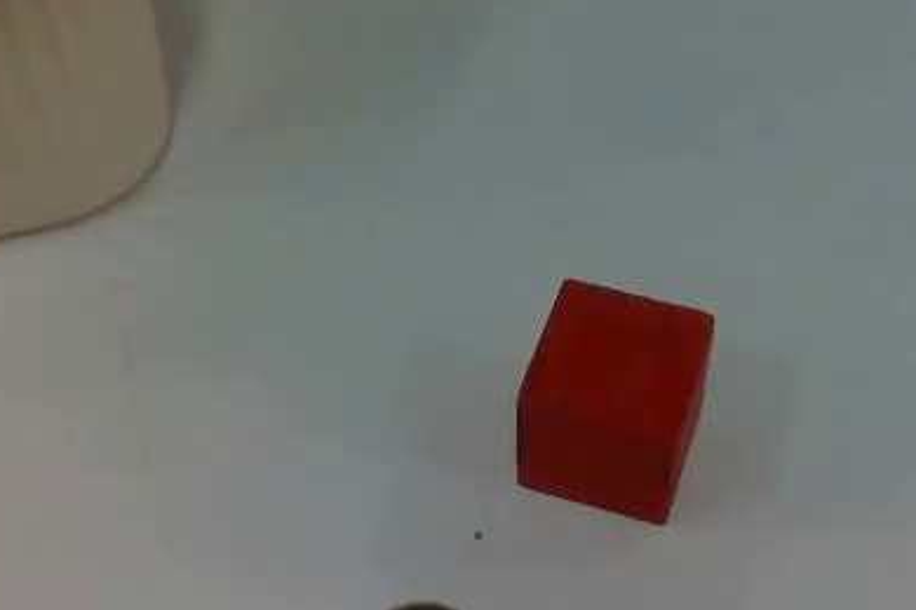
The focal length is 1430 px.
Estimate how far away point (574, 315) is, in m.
0.43
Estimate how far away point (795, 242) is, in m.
0.52
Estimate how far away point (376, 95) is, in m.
0.57
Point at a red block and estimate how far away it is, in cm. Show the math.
Pixel: (616, 400)
Edge pixels: (581, 504), (639, 296)
Size in pixels = sqrt((639 - 581)^2 + (504 - 296)^2) = 216 px
Physical size ≈ 6.7 cm
Depth = focal length * physical size / size in pixels = 1430 * 6.7 / 216 = 44.4 cm
